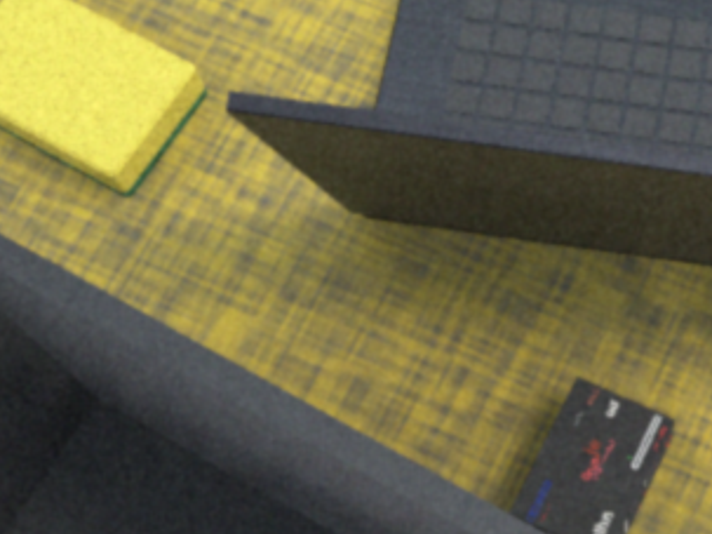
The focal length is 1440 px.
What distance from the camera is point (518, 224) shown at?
0.703 m

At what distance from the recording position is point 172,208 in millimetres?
788

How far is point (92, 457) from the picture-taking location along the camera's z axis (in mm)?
737

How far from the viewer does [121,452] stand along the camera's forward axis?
73.5cm

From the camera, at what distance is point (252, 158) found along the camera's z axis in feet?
2.599

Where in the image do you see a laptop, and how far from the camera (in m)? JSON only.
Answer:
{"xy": [706, 69], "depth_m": 0.756}

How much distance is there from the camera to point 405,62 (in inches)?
30.96

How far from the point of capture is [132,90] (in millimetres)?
787

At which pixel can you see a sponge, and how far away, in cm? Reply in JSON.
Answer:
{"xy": [76, 85], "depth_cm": 79.3}
